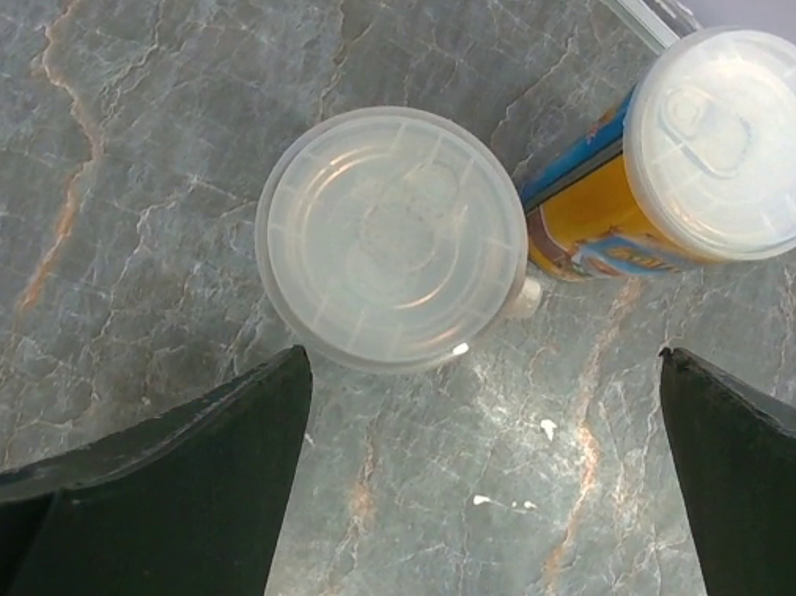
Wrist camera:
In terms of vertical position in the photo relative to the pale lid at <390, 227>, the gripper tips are further down.
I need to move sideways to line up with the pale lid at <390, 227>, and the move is 2.2 cm left.
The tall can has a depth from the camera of 16.9 cm.
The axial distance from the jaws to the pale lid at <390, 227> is 2.5 cm.
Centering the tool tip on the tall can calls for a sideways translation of 6.4 cm right.
